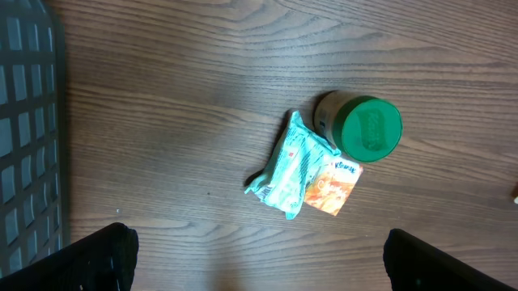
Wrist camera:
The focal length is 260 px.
Which half of the photo should I crop off to remove the part of the grey basket @ (33,188), right or left?
Left.

From which side should air be blown at the jar @ (357,120) to move it toward the photo's middle, right or left?
Right.

